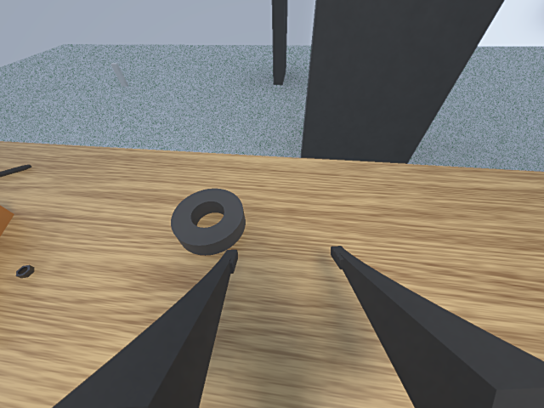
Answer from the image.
What's the depth to the plug located at [14, 170], in inches? Just the number. 10.8
how far is the nut located at [25, 271] from the surface at [301, 301] in real life
Measure in inches. Just the number. 9.7
Please tell me the depth of the nut located at [25, 271] as seen from the camera. Measure in inches. Just the number. 7.4
Please tell me the depth of the surface at [301, 301] as seen from the camera. Measure in inches. Just the number. 6.6
